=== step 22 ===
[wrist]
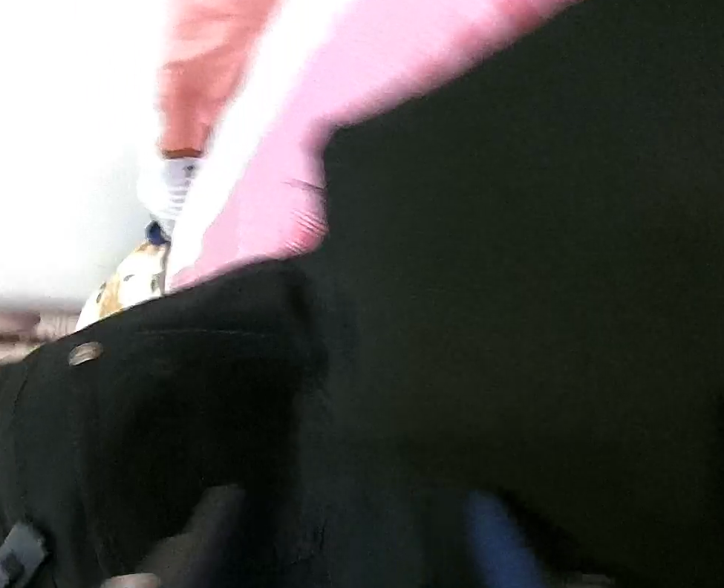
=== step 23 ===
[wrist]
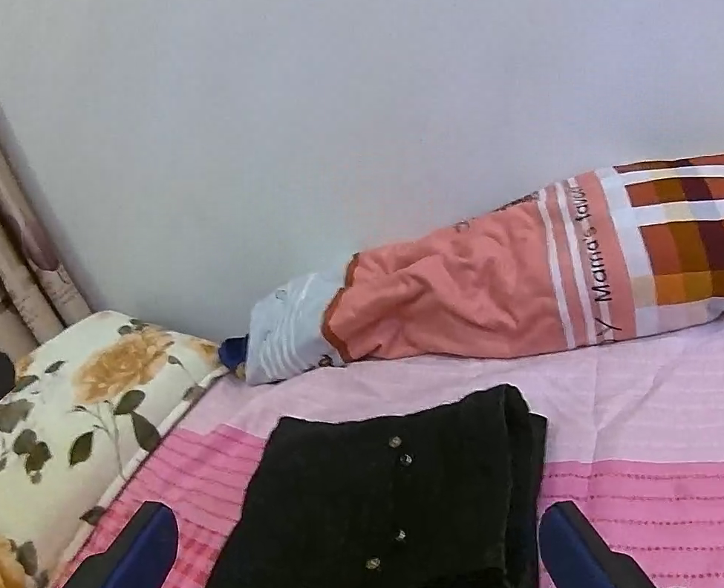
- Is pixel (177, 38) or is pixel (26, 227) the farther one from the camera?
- Pixel (26, 227)
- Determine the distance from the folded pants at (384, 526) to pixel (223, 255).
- 0.600 metres
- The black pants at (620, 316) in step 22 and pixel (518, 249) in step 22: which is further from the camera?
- Pixel (518, 249) in step 22
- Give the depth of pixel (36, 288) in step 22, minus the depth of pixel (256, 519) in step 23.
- 0.632 metres
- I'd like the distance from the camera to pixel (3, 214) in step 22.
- 0.741 metres
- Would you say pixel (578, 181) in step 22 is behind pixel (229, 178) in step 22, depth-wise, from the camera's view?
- Nope
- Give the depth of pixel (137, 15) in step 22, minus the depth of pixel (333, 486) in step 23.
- 0.162 metres
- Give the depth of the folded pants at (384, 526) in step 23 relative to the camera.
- 0.288 metres
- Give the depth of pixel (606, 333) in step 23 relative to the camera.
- 0.401 metres
